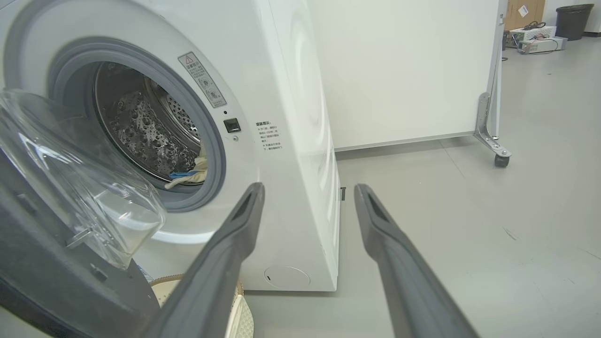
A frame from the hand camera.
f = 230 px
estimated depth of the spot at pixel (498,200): 0.65 metres
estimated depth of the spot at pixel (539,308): 0.42 metres
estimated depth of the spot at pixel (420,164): 0.88 metres
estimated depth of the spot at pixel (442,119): 0.84 metres
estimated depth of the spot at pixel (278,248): 0.45 metres
